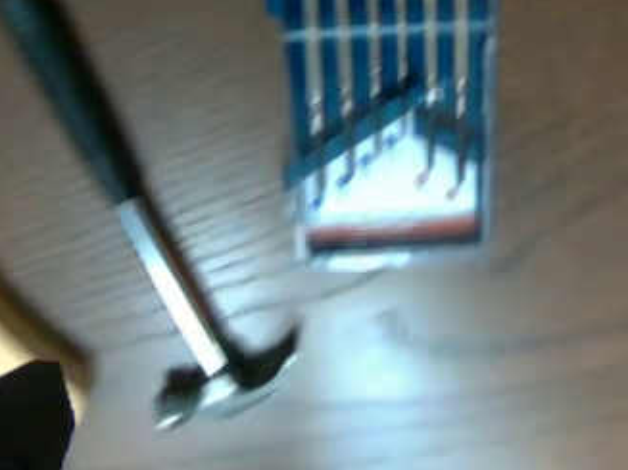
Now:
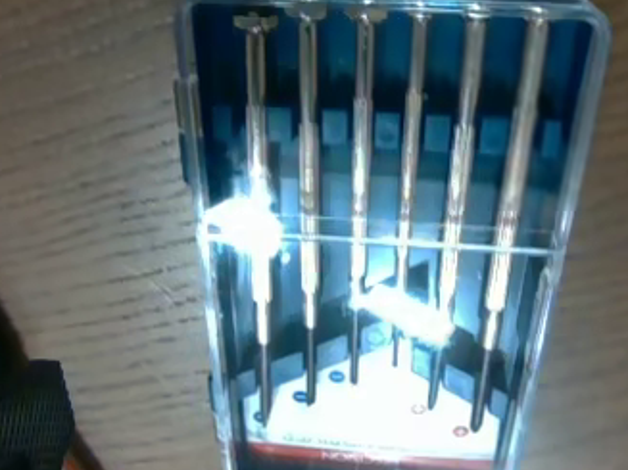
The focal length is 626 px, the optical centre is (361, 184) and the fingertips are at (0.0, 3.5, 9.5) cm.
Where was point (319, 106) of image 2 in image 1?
out of view
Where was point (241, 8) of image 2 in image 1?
out of view
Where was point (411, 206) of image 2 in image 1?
[401, 19]
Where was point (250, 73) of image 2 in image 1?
out of view
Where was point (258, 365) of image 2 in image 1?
[311, 158]
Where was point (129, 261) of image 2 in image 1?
[220, 96]
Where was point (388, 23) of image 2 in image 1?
out of view
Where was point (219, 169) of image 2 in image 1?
[290, 0]
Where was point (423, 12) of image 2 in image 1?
out of view
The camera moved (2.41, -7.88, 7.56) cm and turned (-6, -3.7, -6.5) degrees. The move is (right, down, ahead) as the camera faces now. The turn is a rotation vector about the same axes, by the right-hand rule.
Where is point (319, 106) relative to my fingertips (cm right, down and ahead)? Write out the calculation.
Same point in image 1: out of view, so can't triangulate
Estimated depth ≈ 11.7 cm
Right of the camera = (x - centre x) × depth / focal length = (319 - 361) × 11.7 / 626 = -0.8 cm
Down from the camera = (y - centre y) × depth / focal length = (106 - 184) × 11.7 / 626 = -1.5 cm
From the fingertips = (right, down, depth) - fingertips = (-0.8, -1.5, 11.7) - (0.0, 3.5, 9.5) = (-0.8, -5.0, 2.2) cm
If I closed now, would that point be between the fingertips? no
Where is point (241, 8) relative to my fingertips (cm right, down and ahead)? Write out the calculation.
Same point in image 1: out of view, so can't triangulate
Estimated depth ≈ 10.9 cm
Right of the camera = (x - centre x) × depth / focal length = (241 - 361) × 10.9 / 626 = -2.1 cm
Down from the camera = (y - centre y) × depth / focal length = (8 - 184) × 10.9 / 626 = -3.1 cm
From the fingertips = (right, down, depth) - fingertips = (-2.1, -3.1, 10.9) - (0.0, 3.5, 9.5) = (-2.1, -6.6, 1.4) cm
If I closed now, would that point be between the fingertips? no
